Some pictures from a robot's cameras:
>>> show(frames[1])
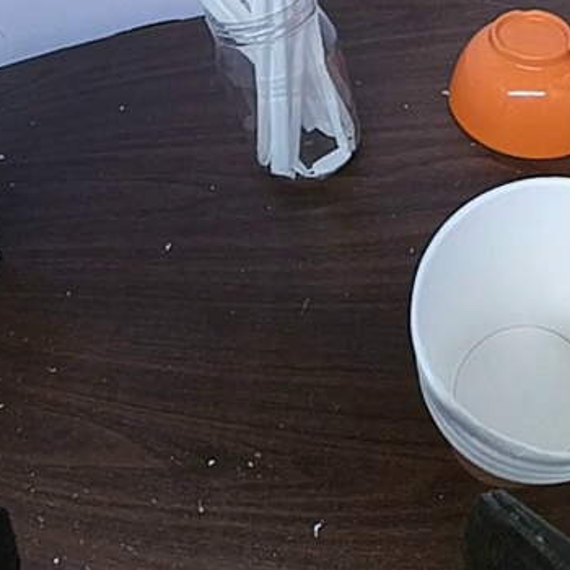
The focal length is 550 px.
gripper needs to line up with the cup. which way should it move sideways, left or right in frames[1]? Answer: right
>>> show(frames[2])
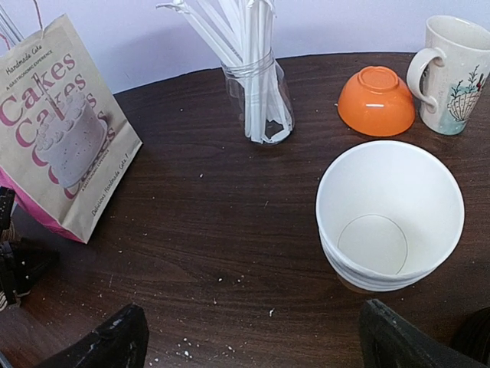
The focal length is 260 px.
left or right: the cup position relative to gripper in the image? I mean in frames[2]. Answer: right
